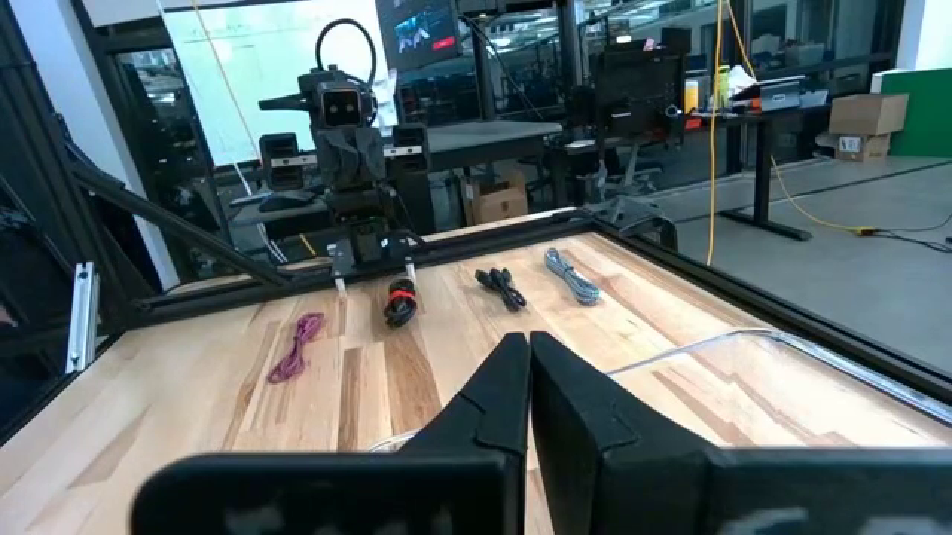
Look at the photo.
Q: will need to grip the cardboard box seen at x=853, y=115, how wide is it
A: 31.6 centimetres
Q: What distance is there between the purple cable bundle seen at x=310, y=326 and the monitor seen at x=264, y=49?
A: 265.1 centimetres
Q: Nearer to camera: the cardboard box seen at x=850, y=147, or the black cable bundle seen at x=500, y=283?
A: The black cable bundle
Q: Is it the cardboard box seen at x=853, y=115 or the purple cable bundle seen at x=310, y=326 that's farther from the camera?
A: The cardboard box
